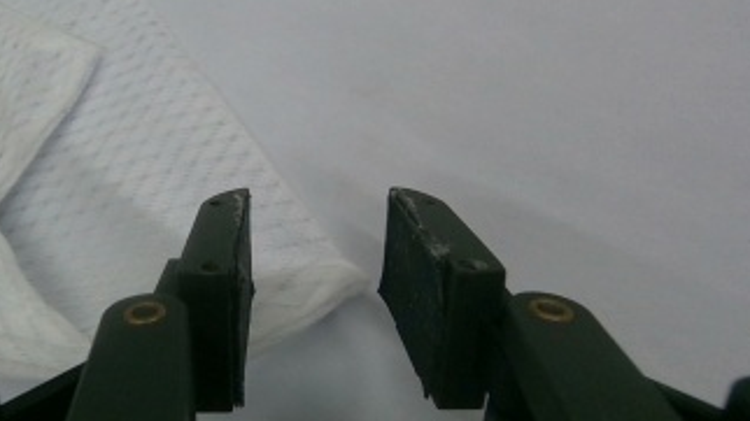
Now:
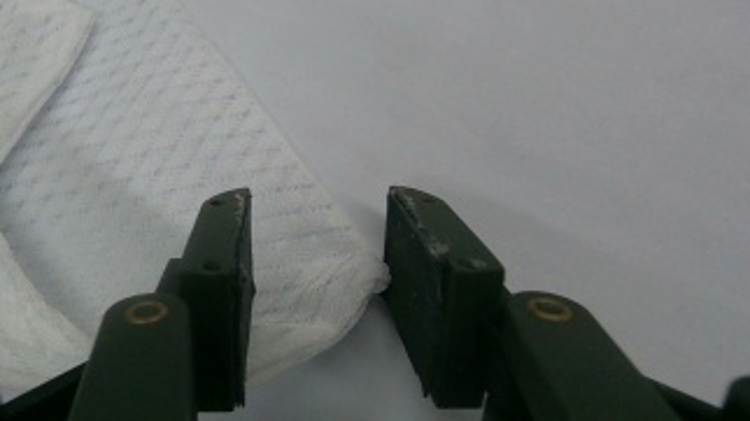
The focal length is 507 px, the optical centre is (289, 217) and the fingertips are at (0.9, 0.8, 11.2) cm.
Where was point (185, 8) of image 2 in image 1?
[179, 44]
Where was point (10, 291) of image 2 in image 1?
[13, 292]
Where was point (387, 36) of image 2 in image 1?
[368, 62]
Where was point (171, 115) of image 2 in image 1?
[167, 141]
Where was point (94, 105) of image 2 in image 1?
[98, 133]
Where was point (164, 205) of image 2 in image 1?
[161, 223]
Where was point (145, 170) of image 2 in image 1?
[145, 192]
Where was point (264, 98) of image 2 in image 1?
[249, 124]
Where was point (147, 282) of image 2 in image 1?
[147, 286]
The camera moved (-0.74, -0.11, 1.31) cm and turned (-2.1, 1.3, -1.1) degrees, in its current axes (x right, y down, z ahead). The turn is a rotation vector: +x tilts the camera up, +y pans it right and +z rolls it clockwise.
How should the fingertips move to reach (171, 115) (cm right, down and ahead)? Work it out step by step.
Same point in image 1: (167, 141)
Lens distortion: small
Corrected for the turn = (167, 141) rotated by (2.1, -1.3, 1.1) degrees = (156, 119)
Shift in x = 156 - 171 = -15 px
Pixels from centre = 156 - 289 = -133 px
Depth = (focal length × move right - pixels from centre × move ahead) / shift = (507 × (-0.74) - (-133) × 1.31) / (-15) = (-375.18 - (-174.23)) / (-15) = -200.95 / (-15) = 13.4 cm
Right of the camera = (x - centre x) × depth / focal length = (171 - 289) × 13.4 / 507 = -3.1 cm
Down from the camera = (y - centre y) × depth / focal length = (115 - 217) × 13.4 / 507 = -2.7 cm
Offset = (right, down, depth) - fingertips = (-3.1, -2.7, 13.4) - (0.9, 0.8, 11.2) = (-4.0, -3.5, 2.2) cm
Would closing now pinch that exact spot? no
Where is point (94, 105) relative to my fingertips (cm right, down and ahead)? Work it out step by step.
Same point in image 1: (98, 133)
Lens distortion: small
Corrected for the turn = (98, 133) rotated by (2.1, -1.3, 1.1) degrees = (85, 109)
Shift in x = 85 - 94 = -9 px, too small to triangulate
Depth by eye ≈ 14.3 cm
Right of the camera = (x - centre x) × depth / focal length = (94 - 289) × 14.3 / 507 = -5.5 cm
Down from the camera = (y - centre y) × depth / focal length = (105 - 217) × 14.3 / 507 = -3.2 cm
Offset = (right, down, depth) - fingertips = (-5.5, -3.2, 14.3) - (0.9, 0.8, 11.2) = (-6.4, -4.0, 3.1) cm
Would closing now pinch that exact spot? no
